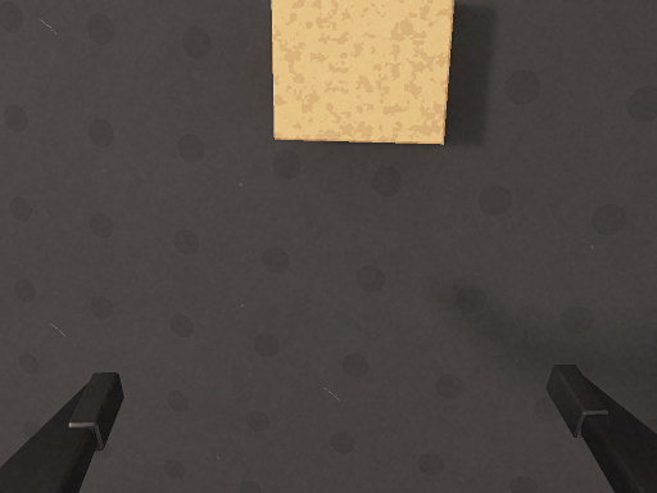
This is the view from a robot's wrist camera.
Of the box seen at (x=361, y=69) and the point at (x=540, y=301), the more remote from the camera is the point at (x=540, y=301).
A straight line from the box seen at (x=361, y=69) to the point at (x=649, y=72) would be 11 centimeters long.
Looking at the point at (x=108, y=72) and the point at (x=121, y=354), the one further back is the point at (x=121, y=354).
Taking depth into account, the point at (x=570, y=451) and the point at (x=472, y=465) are 5 centimeters apart.
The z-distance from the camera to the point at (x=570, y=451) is 25 centimeters.
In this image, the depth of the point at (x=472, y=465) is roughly 26 centimeters.
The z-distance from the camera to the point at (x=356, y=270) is 24 centimeters.
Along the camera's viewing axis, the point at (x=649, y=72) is 20 centimeters out.
